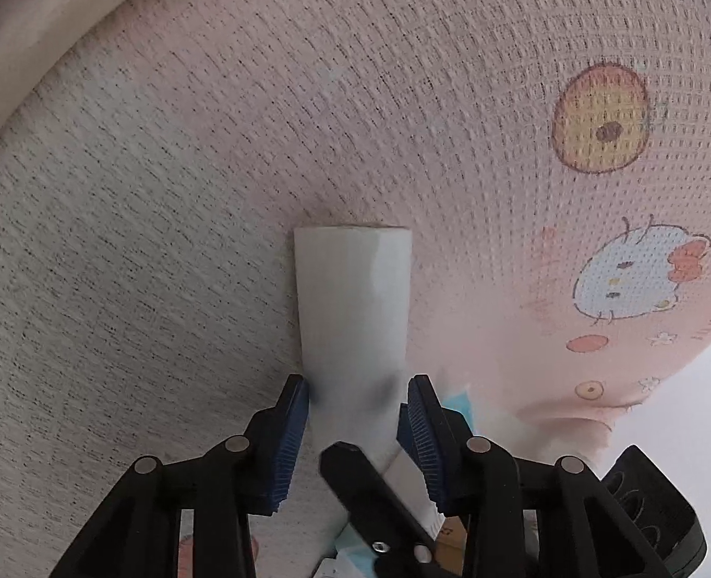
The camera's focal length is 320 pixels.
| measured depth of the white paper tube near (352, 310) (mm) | 110 |
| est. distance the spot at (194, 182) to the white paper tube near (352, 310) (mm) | 70 |
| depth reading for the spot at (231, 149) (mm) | 99 |
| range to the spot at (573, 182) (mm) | 144 |
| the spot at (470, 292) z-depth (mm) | 238 |
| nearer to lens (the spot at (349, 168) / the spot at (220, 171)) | spot at (220, 171) |
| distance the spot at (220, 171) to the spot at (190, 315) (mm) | 51 |
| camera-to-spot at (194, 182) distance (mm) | 93 |
